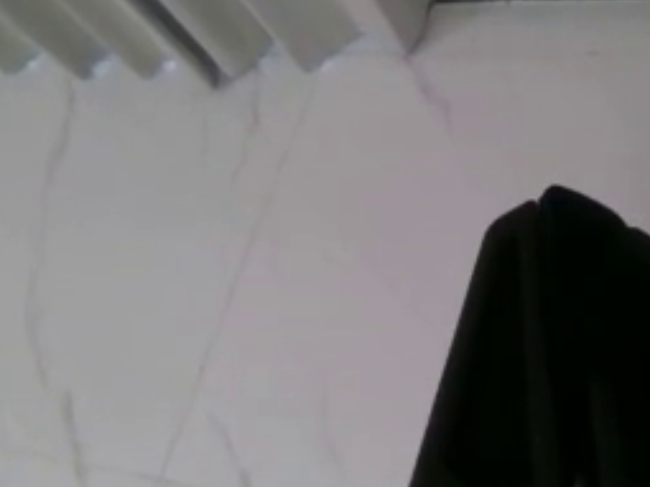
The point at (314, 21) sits 148 cm from the camera.
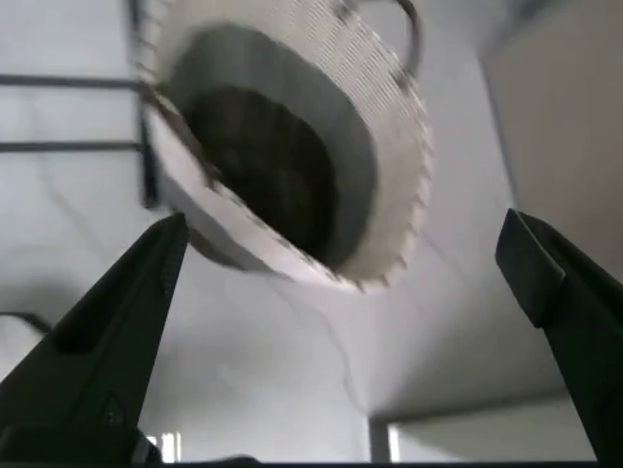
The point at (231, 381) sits 86 cm from the camera.
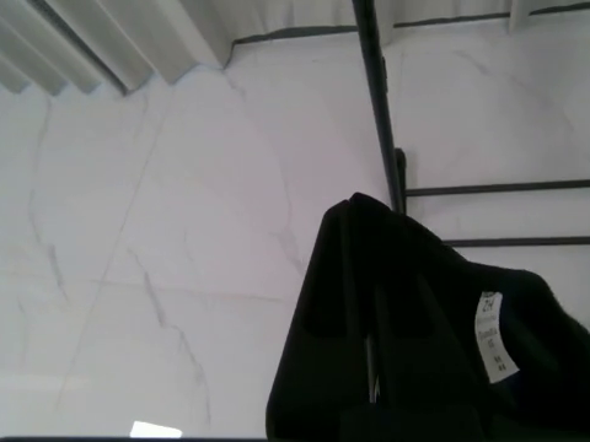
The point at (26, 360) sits 114 cm from the camera.
